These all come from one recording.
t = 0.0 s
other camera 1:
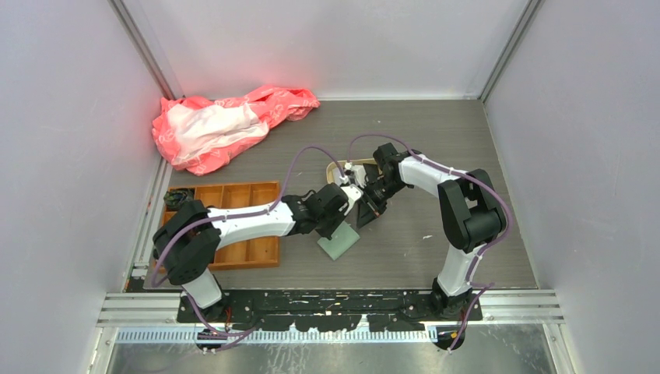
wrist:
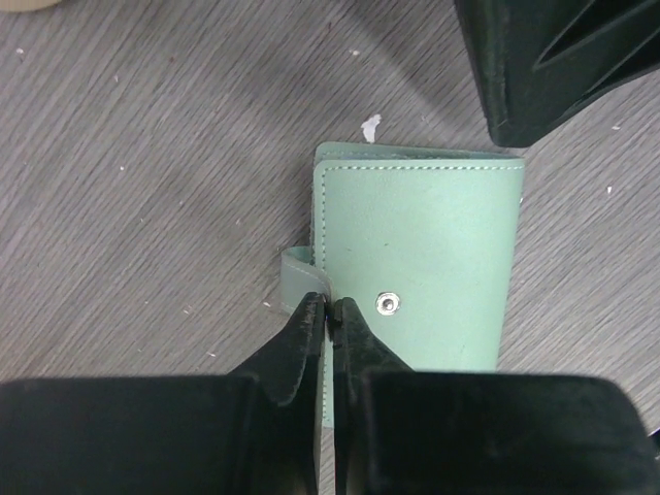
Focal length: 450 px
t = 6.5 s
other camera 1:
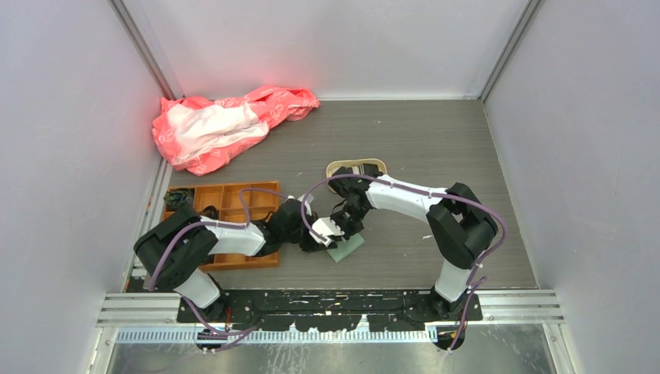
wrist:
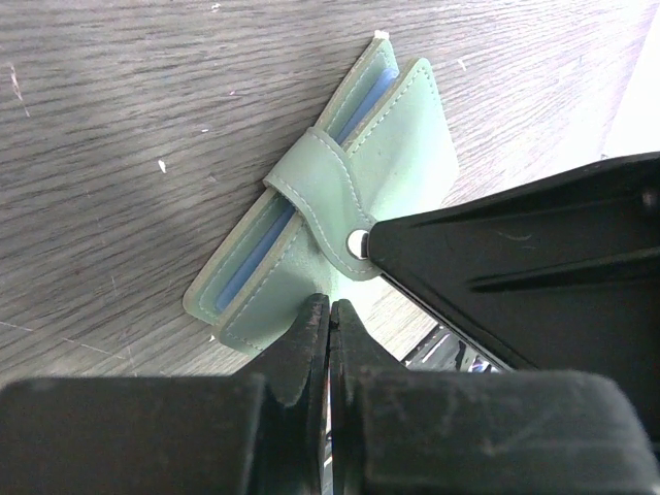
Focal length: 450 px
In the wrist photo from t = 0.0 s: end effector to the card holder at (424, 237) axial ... 2.1 cm
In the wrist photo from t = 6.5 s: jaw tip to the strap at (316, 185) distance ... 4.3 cm
